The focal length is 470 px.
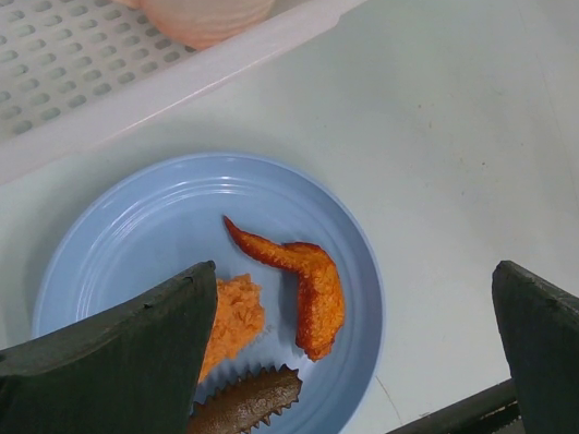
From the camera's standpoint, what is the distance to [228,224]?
1.009 ft

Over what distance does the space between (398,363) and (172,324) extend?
25.7 centimetres

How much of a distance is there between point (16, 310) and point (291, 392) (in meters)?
0.158

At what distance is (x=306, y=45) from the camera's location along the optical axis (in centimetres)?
35.0

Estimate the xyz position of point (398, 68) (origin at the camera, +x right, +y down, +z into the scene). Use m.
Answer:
(0.089, -0.121, 0.372)

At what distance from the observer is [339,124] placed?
34.9cm

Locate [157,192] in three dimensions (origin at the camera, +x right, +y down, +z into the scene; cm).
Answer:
(-7.6, -1.5, 29.0)

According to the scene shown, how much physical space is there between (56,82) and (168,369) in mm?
236

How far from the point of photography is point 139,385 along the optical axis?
102 mm

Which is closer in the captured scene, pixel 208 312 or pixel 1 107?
pixel 208 312

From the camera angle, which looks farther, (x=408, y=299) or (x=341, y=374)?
(x=408, y=299)

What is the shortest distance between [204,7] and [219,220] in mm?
125

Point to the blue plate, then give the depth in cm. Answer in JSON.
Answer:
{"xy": [111, 232], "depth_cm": 28.0}

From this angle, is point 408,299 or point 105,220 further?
point 408,299

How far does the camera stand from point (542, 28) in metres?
0.430

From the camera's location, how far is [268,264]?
307mm

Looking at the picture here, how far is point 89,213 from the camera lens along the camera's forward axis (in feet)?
0.879

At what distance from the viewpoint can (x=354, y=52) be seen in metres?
0.361
